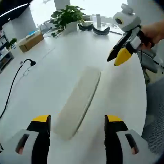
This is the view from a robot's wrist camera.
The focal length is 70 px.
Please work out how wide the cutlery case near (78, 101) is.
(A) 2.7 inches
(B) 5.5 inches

(A)

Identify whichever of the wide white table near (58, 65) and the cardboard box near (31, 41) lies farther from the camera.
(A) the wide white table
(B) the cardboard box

(B)

